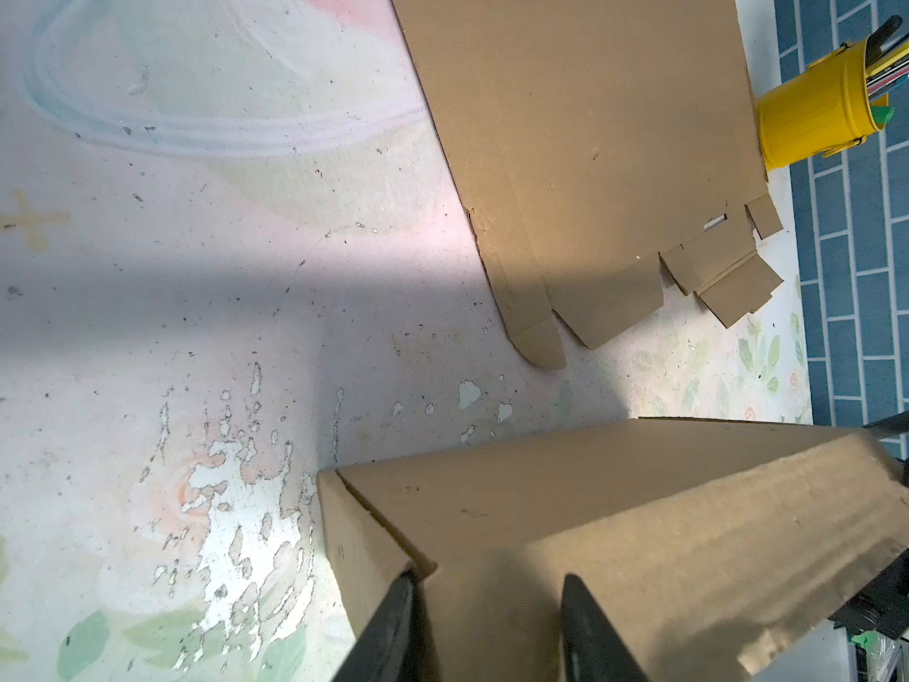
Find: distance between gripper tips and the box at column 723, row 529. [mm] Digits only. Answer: 94
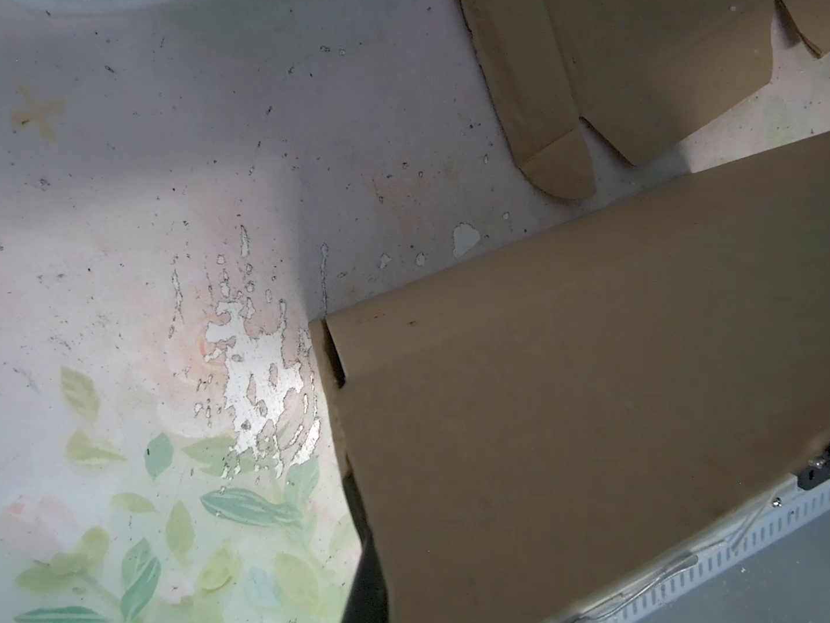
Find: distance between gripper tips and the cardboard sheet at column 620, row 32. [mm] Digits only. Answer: 302
